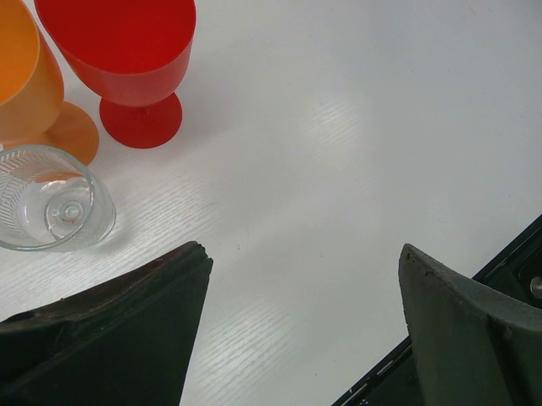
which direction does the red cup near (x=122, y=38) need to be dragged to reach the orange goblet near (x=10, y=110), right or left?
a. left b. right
a
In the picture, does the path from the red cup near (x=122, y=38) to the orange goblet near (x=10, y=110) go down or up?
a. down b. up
a
